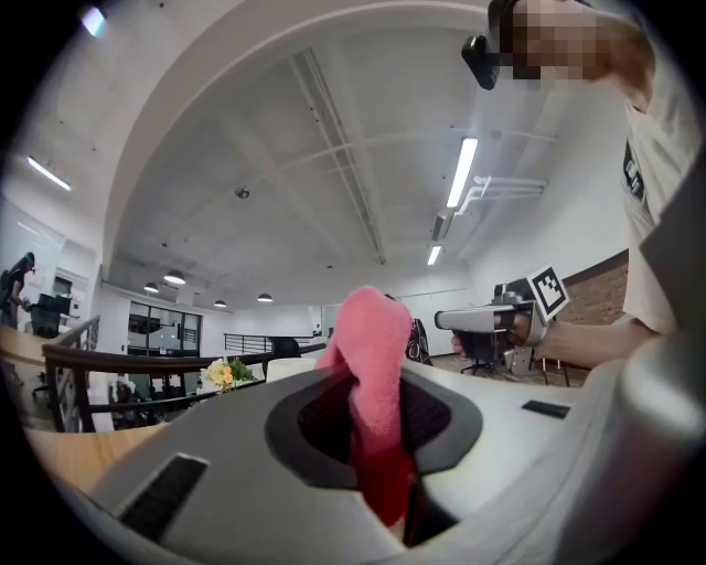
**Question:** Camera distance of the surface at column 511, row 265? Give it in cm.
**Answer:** Close to 296 cm.

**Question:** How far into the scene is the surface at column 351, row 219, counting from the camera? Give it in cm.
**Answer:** Its depth is about 360 cm.

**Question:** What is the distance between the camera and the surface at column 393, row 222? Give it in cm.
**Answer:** It's roughly 369 cm from the lens.

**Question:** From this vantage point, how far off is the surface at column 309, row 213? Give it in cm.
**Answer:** 324 cm or so.

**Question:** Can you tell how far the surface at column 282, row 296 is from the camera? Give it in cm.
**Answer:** Around 587 cm.

